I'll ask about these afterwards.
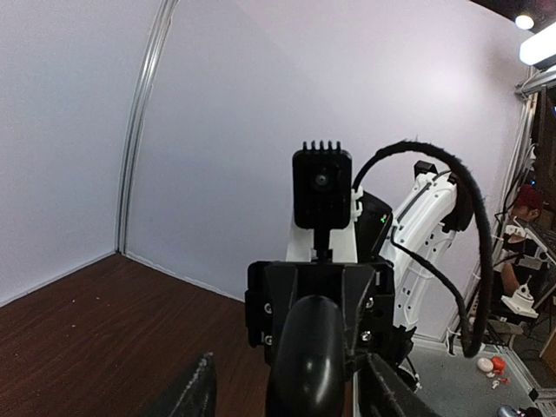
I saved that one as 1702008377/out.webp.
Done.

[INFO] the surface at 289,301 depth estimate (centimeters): 15
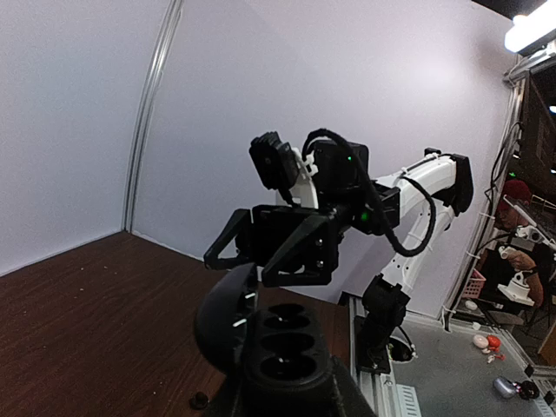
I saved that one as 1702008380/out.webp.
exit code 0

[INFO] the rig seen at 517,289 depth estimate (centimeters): 100
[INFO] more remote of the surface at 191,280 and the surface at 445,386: surface at 191,280
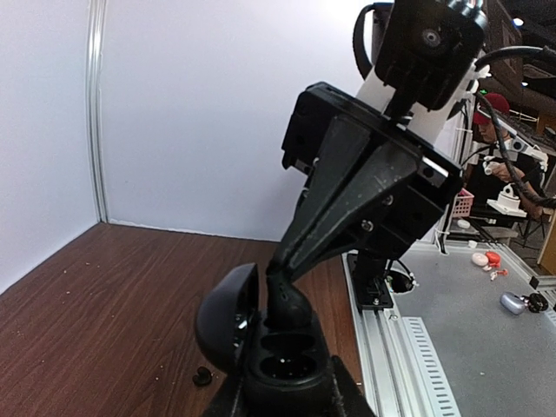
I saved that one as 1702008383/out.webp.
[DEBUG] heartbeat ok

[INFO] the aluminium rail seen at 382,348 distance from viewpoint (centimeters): 41
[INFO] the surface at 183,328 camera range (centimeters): 42
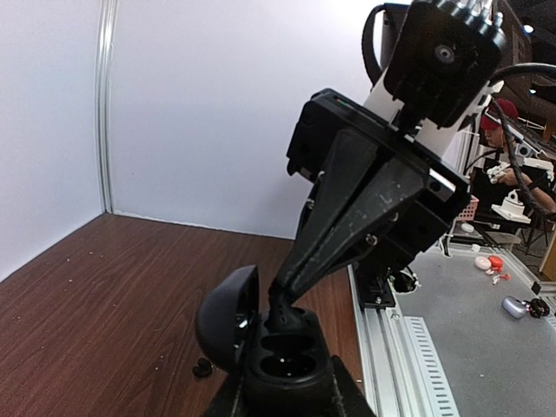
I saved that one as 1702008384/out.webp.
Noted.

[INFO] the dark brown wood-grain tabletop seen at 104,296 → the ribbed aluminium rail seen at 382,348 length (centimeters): 48
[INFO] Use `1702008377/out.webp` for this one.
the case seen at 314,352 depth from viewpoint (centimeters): 8
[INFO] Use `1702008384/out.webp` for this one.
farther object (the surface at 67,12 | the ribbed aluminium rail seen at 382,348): surface at 67,12
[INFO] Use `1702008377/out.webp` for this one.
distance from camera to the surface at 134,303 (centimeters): 58
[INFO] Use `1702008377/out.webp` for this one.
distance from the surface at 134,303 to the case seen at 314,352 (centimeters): 63
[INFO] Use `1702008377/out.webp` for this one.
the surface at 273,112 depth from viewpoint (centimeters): 69
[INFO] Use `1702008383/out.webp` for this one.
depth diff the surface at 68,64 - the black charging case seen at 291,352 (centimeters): 47
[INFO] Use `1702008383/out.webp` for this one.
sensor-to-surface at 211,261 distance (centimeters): 62
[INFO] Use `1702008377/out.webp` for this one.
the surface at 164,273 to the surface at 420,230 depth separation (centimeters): 40
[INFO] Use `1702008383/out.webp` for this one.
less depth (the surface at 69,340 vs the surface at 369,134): surface at 369,134
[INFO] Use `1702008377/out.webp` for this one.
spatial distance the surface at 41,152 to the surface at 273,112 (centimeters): 55
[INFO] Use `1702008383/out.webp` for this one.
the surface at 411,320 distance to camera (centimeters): 47
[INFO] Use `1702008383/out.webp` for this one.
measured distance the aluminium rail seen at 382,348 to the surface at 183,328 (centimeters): 32
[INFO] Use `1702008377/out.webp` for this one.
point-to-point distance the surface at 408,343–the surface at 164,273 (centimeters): 63
